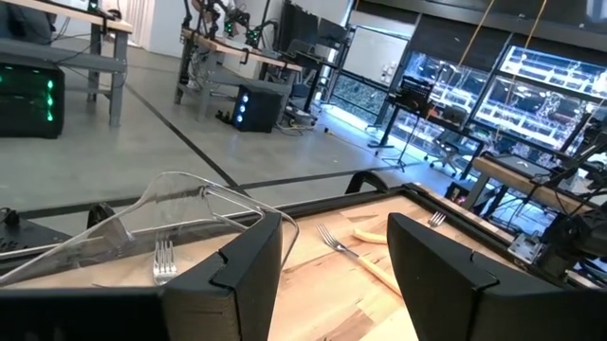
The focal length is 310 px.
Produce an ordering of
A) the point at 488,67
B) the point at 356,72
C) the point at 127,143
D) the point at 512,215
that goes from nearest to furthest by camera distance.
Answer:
1. the point at 127,143
2. the point at 512,215
3. the point at 488,67
4. the point at 356,72

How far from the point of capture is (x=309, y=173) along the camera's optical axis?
2710 mm

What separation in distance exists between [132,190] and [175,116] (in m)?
1.466

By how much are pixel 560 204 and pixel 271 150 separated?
2201 mm

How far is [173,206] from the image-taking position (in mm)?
372

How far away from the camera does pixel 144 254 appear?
360 millimetres

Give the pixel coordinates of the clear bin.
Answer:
(180,218)

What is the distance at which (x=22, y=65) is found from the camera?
1794 mm

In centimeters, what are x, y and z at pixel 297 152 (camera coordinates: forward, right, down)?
(313.1, -9.5, -22.0)

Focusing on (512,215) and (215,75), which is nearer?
(512,215)

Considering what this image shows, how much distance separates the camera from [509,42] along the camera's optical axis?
12.187 ft

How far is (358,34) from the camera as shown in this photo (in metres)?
4.786

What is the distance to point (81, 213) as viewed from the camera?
1461 millimetres

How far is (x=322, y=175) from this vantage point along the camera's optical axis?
109.46 inches

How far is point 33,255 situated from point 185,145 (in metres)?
2.312

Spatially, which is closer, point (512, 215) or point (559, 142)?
point (512, 215)

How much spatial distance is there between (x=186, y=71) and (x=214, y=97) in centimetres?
44.8

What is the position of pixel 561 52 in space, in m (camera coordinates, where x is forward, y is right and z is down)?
(3.469, 2.904, -1.385)
